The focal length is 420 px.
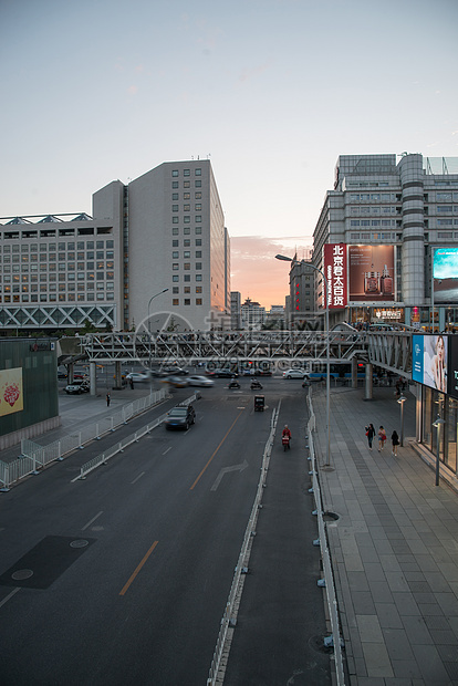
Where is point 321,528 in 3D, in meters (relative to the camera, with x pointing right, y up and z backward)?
(2.80, -5.61, -12.62)

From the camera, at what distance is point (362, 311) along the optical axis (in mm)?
75000

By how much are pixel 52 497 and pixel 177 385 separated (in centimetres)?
3979

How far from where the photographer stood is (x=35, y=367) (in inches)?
1159

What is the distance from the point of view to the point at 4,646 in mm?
8992

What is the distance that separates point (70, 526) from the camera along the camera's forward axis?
49.4 ft

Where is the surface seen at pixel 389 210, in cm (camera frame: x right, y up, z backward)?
(2906, 2387, -7519)

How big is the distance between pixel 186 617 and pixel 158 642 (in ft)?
3.10

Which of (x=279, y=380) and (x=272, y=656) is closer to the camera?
(x=272, y=656)

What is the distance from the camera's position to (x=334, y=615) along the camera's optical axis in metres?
8.82

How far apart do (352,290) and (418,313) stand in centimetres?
1213

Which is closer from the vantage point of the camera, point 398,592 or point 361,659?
point 361,659

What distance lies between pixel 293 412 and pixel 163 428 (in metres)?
12.6

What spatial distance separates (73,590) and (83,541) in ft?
9.12

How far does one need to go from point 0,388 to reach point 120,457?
27.8 ft

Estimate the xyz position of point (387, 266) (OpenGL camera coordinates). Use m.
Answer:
(28.07, 13.59, -73.62)

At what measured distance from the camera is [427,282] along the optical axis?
7319cm

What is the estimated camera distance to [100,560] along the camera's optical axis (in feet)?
41.2

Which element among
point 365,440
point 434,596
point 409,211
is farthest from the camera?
point 409,211

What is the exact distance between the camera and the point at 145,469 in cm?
2150

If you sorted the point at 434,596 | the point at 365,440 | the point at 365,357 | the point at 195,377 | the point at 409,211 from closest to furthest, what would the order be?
1. the point at 434,596
2. the point at 365,440
3. the point at 365,357
4. the point at 195,377
5. the point at 409,211

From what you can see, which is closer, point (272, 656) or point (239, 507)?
point (272, 656)

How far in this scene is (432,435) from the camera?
23172 mm
